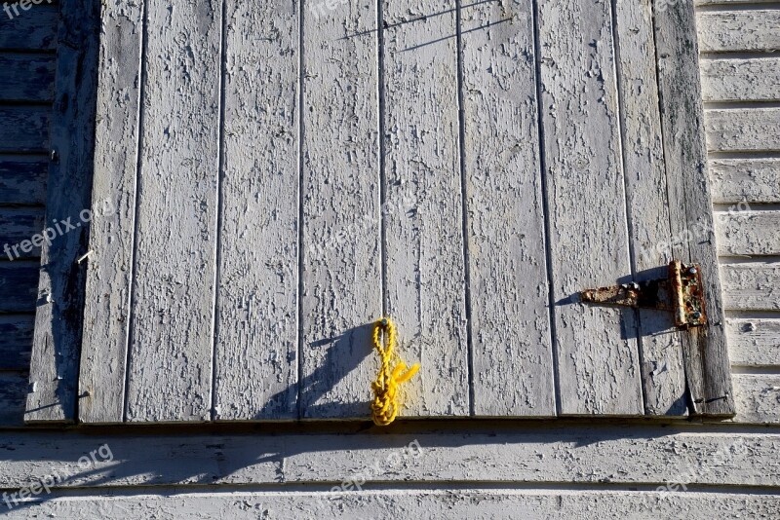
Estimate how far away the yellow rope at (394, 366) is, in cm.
229.3
